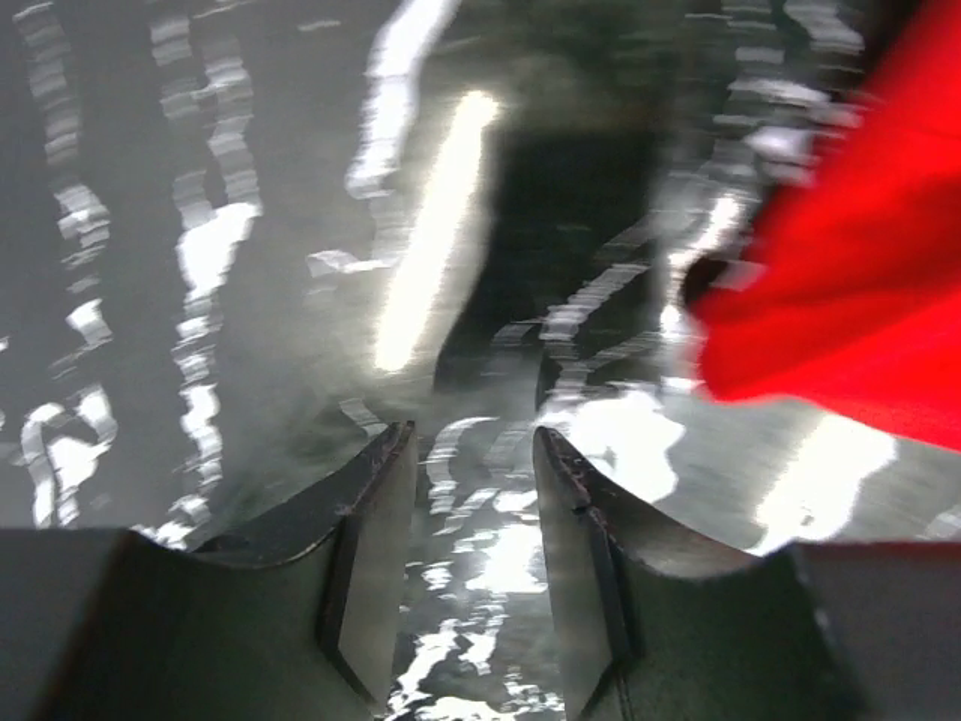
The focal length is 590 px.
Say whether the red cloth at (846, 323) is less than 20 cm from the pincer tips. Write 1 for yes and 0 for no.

1

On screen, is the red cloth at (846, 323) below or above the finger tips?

above

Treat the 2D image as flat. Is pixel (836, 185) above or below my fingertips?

above

